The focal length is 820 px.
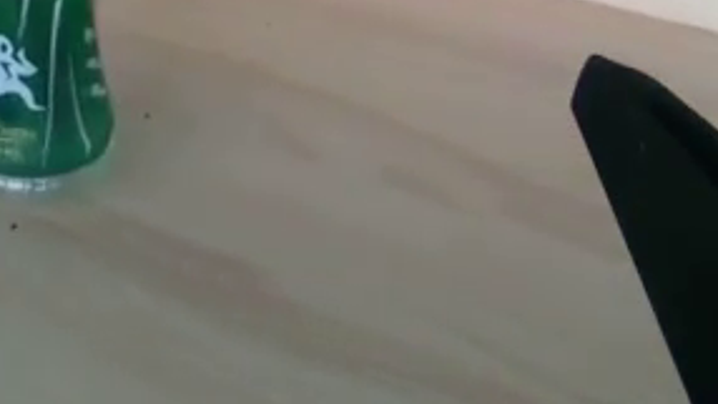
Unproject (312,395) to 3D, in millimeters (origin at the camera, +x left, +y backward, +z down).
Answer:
(18, -292, 66)

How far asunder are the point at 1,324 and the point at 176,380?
6.8 cm

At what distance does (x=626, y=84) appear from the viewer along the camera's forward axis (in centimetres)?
12.0

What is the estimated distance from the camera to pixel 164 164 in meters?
0.378

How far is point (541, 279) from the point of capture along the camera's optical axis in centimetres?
36.4

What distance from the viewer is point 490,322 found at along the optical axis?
1.111 ft

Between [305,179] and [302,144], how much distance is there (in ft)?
0.092

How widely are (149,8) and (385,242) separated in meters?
0.237

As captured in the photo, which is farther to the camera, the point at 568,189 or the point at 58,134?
the point at 568,189

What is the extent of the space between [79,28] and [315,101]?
0.565 ft

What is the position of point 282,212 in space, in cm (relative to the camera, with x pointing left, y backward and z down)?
(3.5, -36.6, 0.4)

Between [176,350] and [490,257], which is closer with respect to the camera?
[176,350]

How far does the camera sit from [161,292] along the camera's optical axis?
1.028 ft

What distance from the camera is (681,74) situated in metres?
0.533

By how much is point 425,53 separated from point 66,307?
28.4 centimetres

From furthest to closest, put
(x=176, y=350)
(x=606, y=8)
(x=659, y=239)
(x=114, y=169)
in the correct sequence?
1. (x=606, y=8)
2. (x=114, y=169)
3. (x=176, y=350)
4. (x=659, y=239)

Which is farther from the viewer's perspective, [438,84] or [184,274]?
[438,84]

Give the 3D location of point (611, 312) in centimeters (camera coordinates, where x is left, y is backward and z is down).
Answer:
(-9.7, -35.8, 4.3)

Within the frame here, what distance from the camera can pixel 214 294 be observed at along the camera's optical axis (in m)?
0.319

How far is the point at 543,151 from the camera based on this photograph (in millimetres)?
441

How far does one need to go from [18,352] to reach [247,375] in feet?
0.264

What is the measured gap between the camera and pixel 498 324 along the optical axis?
0.338 metres

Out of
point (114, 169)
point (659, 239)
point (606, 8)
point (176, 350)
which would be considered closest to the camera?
point (659, 239)
